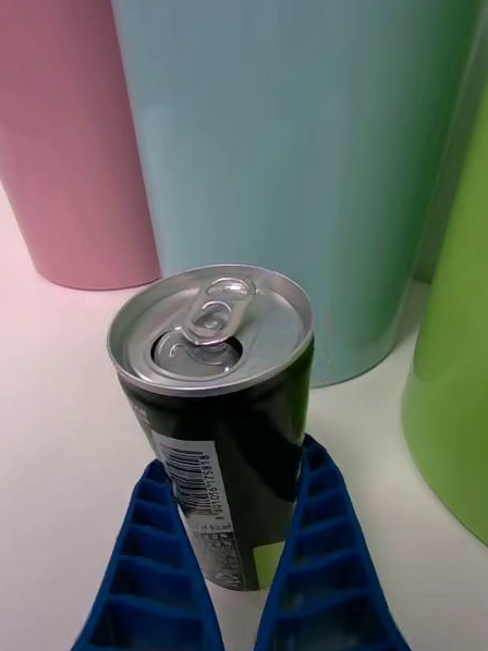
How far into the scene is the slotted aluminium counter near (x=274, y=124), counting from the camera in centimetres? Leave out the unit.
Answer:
no slotted aluminium counter in view
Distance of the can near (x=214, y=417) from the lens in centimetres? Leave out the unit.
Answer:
9.5
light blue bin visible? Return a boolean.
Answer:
true
